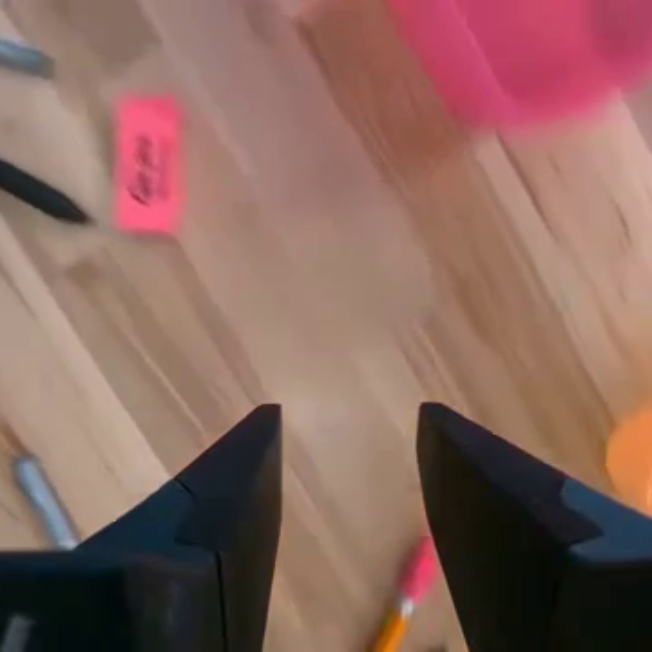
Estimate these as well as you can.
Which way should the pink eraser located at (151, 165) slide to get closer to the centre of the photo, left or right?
right

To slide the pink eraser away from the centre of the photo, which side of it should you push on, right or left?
right

